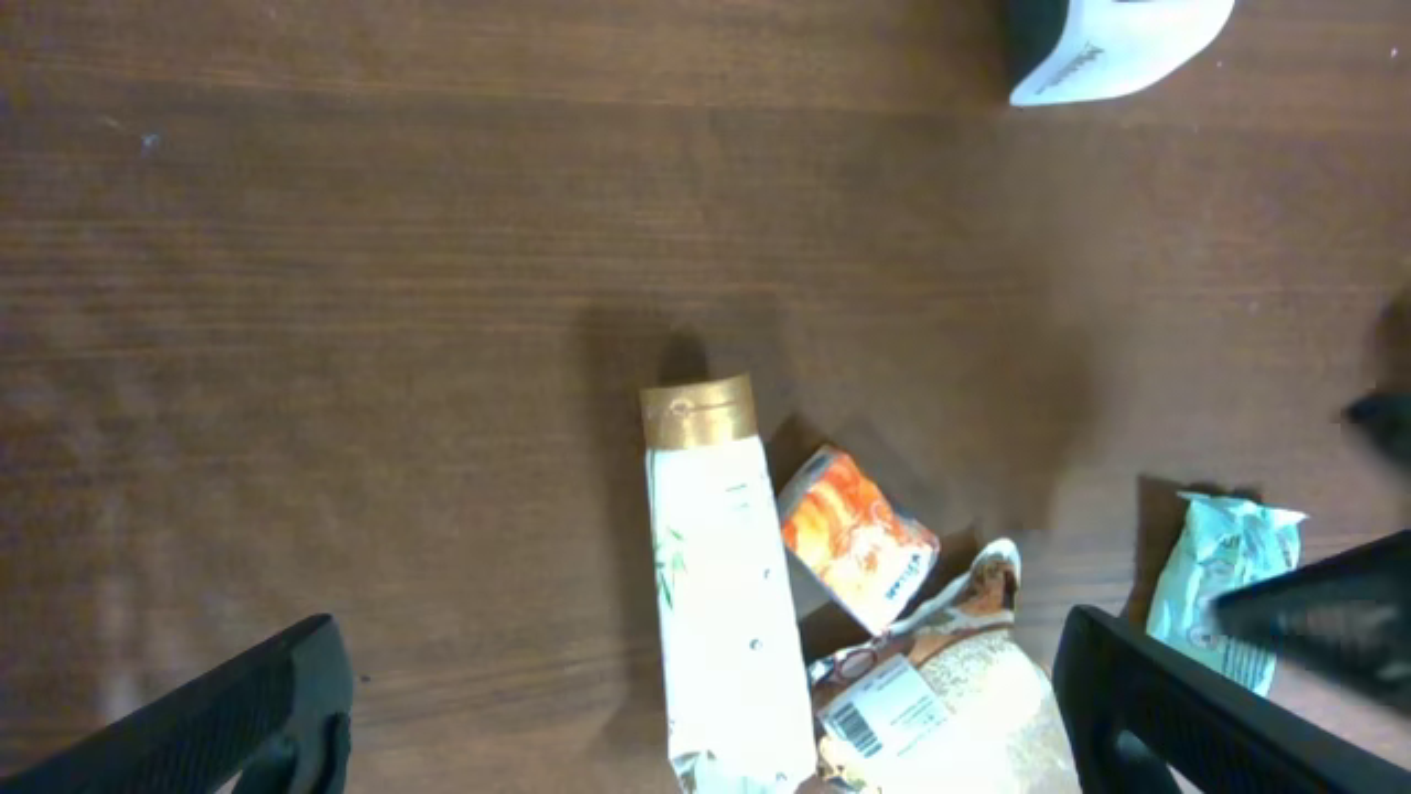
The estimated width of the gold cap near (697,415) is 24 millimeters.
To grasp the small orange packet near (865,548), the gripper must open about 48 millimeters.
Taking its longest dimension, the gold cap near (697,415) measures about 44 millimeters.
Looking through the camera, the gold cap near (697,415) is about 288 millimeters away.
